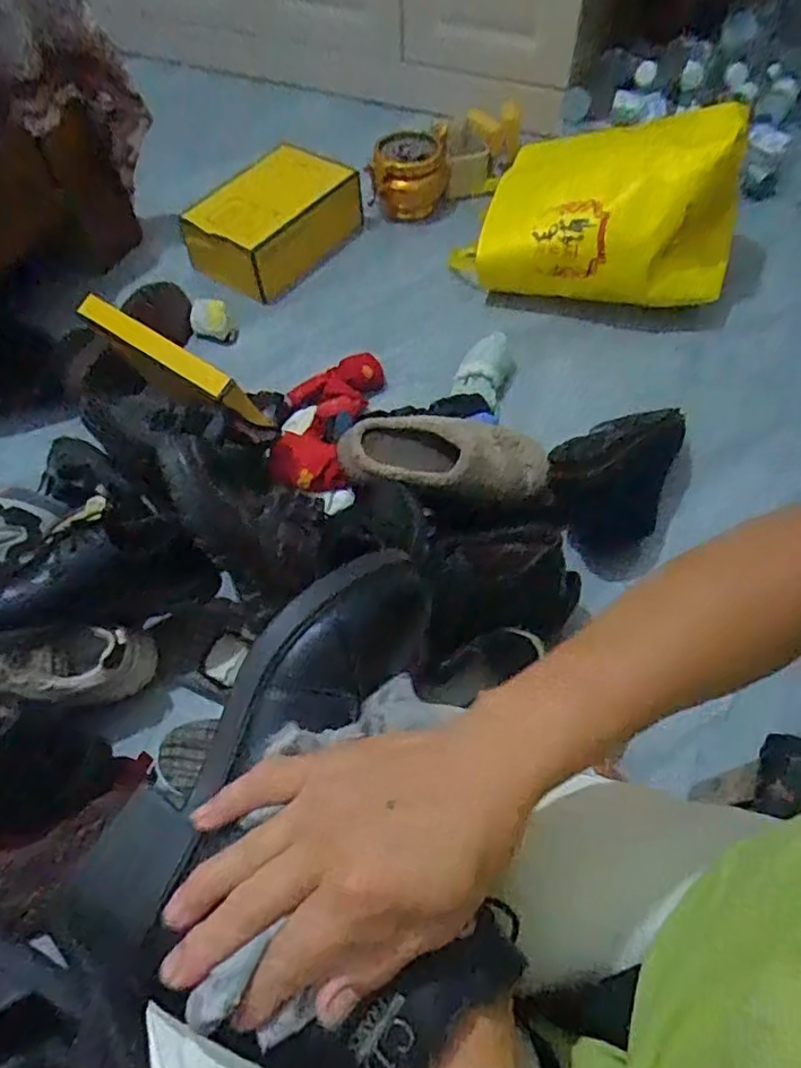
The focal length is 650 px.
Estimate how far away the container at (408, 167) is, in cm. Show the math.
Edge pixels: (408, 129), (408, 222)
Real size ≈ 18.0 cm
Apparent size = 222 − 129 = 93 px
Distance from the camera = focal length × real size / apparent size = 650 × 18.0 / 93 = 125.8 cm
